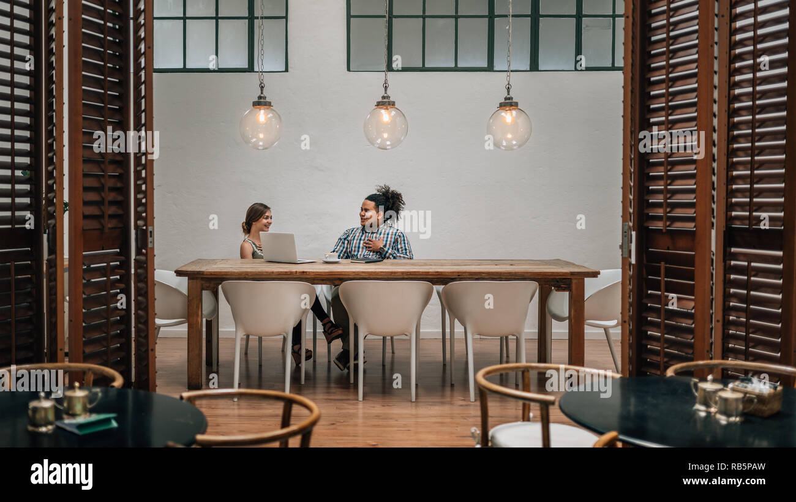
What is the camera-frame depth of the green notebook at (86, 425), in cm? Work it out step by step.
Edge pixels: (56, 426), (116, 416)
True span parallel to the image plane ≈ 15.8 cm
Span in pixels = sqrt((116 - 56)^2 + (426 - 416)^2) = 61 px
Focal length ≈ 630 px
Distance from the camera = focal length * true span / span in pixels = 630 * 15.8 / 61 = 163.2 cm
